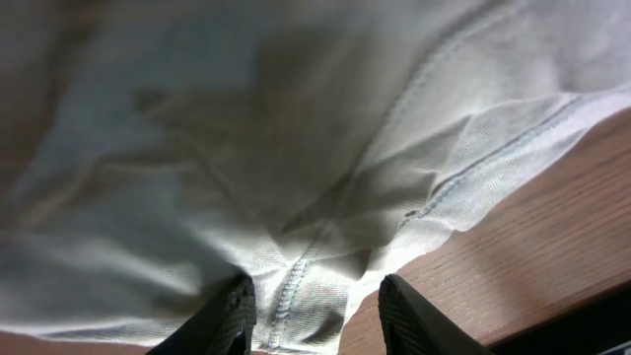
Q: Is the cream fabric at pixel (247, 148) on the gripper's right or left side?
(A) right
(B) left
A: (B)
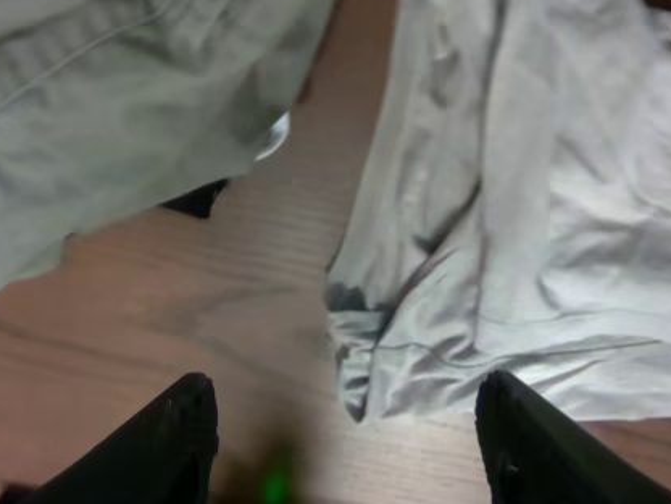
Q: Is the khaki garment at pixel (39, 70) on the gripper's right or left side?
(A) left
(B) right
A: (A)
